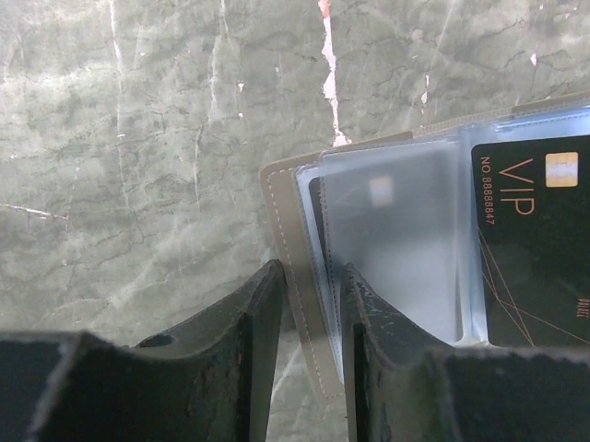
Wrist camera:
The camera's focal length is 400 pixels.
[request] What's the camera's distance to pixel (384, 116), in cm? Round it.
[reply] 15cm, roughly.
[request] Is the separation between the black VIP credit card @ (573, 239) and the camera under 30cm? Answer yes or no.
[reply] Yes.
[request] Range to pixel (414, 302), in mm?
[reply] 164mm from the camera.
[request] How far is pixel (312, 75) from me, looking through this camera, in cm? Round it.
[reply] 14cm.
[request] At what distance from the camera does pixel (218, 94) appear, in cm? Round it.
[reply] It's roughly 13cm from the lens.
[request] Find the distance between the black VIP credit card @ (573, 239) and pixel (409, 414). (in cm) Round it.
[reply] That's roughly 11cm.
